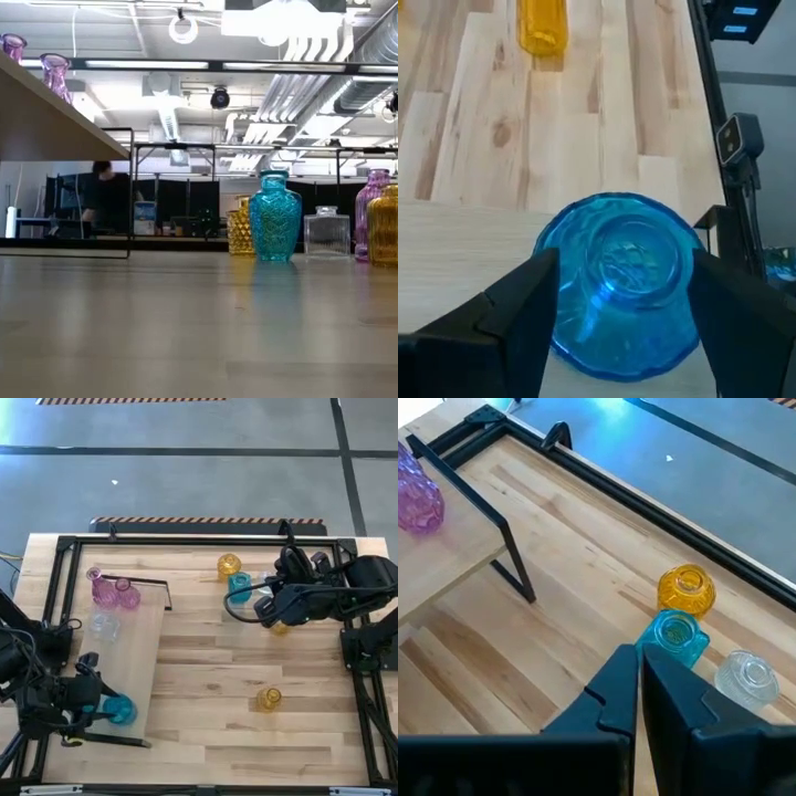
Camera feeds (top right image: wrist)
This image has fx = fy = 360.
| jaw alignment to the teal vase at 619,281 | left by 0.3 cm, down by 0.4 cm |
